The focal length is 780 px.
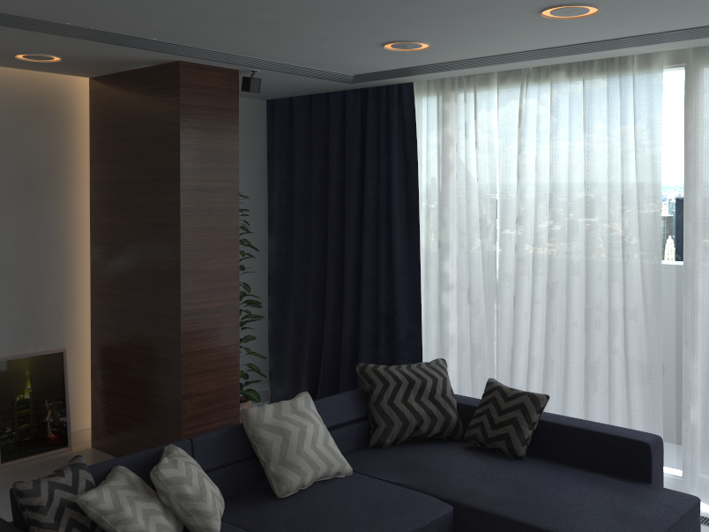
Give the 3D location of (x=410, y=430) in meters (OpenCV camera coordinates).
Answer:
(0.32, 0.93, 4.49)

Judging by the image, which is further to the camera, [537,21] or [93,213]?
[93,213]

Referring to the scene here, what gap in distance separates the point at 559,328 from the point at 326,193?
2.18 metres

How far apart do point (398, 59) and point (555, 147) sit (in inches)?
45.1

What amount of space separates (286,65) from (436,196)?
149cm

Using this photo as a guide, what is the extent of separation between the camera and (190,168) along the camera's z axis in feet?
15.5

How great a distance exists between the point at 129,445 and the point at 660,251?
11.6ft

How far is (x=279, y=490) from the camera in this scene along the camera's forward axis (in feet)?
12.2

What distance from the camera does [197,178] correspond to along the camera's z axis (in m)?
4.78

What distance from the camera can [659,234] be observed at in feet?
14.6

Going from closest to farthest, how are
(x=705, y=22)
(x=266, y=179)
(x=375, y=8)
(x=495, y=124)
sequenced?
(x=375, y=8)
(x=705, y=22)
(x=495, y=124)
(x=266, y=179)

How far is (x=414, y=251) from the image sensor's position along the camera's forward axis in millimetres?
5608

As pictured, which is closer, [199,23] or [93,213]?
[199,23]

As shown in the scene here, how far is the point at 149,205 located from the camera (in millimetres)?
4917

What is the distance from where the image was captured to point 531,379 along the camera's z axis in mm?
5105

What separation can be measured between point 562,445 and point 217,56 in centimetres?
291

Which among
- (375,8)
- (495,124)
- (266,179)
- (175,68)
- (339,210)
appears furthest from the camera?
(266,179)

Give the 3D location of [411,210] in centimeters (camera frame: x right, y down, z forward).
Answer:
(41, -40, 560)

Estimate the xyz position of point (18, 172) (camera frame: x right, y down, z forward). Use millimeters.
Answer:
(-2206, -616, 5133)

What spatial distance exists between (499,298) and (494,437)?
45.9 inches

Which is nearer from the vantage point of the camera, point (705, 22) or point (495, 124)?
point (705, 22)

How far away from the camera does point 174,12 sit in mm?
3425

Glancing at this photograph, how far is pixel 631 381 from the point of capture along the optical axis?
4.63 meters
